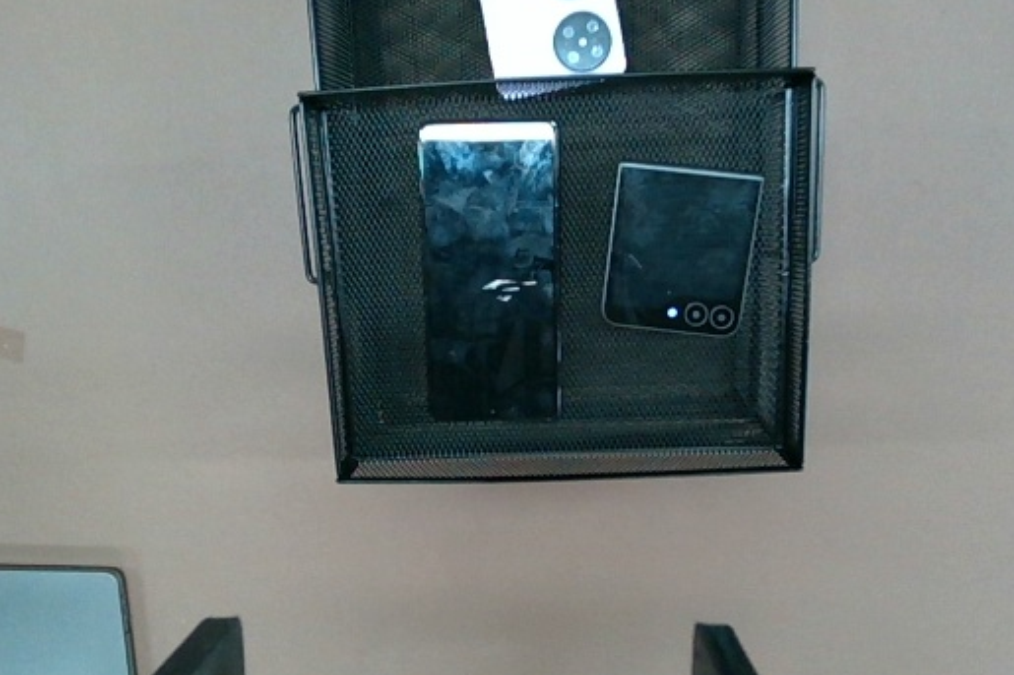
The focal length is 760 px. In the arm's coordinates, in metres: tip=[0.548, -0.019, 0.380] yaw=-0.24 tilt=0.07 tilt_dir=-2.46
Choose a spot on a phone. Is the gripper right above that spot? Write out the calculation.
Phone: pixel (487, 172)
Where the gripper would land: (520, 392)
Error right in the image ≈ -0.016 m
Error up in the image ≈ 0.115 m
Image right, in the arm's axes = (cos(yaw), sin(yaw)) = (cos(-0.24), sin(-0.24)) = (0.971, -0.238)
Image up, in the arm's axes = (-sin(yaw), cos(yaw)) = (0.238, 0.971)
Move = error right × image right + error up × image up = -0.016 × (0.971, -0.238) + 0.115 × (0.238, 0.971) = (0.012, 0.115) m
Goal = tip + move = (0.548, -0.019) + (0.012, 0.115) = (0.560, 0.096) m
Length of the move = √(0.012² + 0.115²) = 0.116 m
Lined up (within 0.02 m)? 0.116 ≥ 0.02, so no
